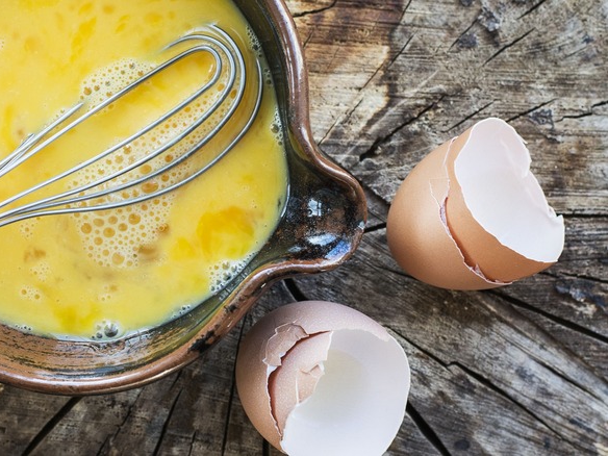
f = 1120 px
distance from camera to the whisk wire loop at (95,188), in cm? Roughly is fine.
I'd estimate 30 centimeters.
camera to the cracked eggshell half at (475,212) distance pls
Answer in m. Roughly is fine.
Somewhere near 0.29 meters.
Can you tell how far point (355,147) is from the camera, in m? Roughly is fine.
Point (355,147) sits about 0.32 meters away.
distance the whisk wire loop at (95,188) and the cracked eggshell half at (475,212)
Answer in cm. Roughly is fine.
About 10 centimeters, straight-line.
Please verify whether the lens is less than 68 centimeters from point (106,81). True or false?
true
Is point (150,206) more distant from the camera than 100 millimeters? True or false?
true
